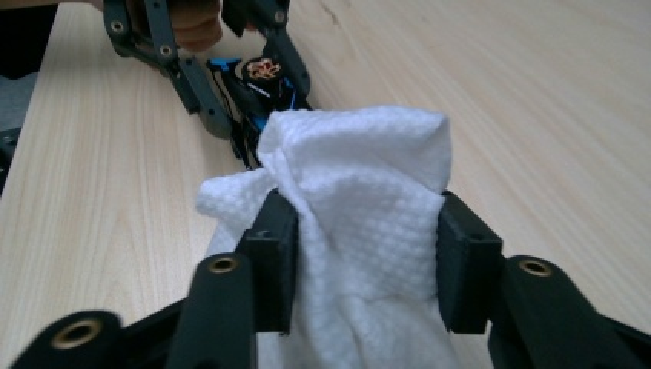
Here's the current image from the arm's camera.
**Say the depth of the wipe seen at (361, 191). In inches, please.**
3.4 inches

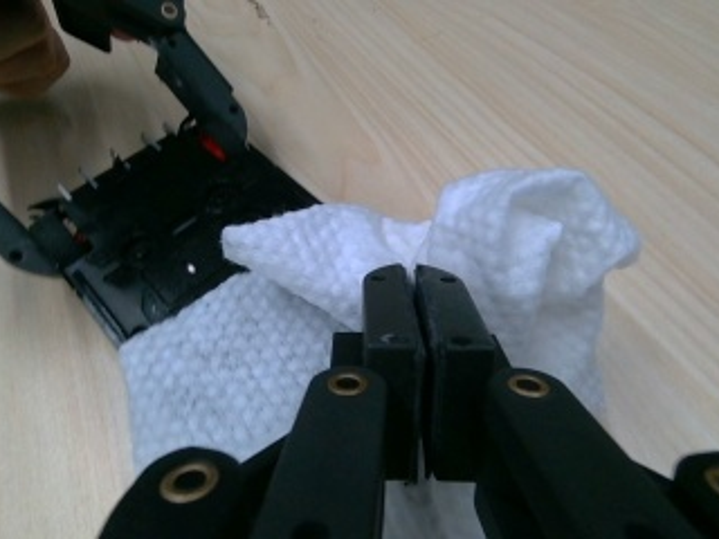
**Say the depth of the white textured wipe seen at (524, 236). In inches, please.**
3.7 inches

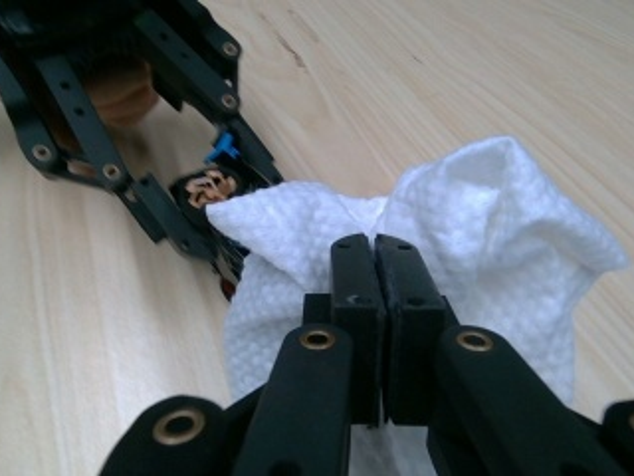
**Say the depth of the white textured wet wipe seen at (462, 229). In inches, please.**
3.5 inches

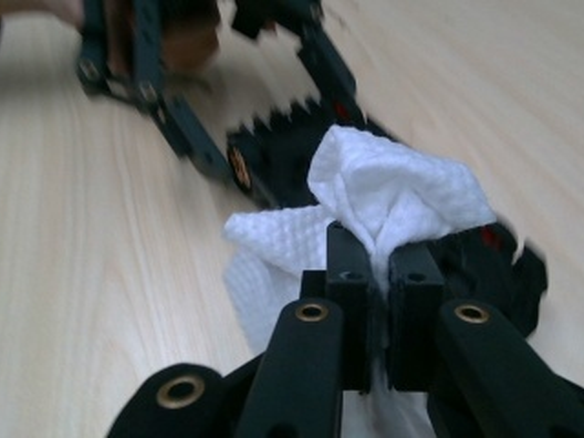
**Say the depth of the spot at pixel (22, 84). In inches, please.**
11.8 inches

